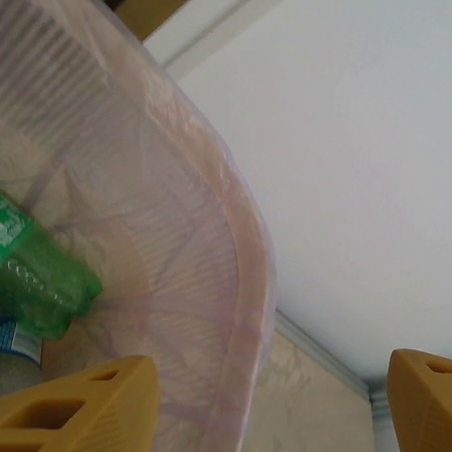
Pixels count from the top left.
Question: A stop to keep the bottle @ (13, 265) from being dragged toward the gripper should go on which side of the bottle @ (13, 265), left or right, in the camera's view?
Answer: Right.

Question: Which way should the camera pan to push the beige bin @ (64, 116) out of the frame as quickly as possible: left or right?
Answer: Right.

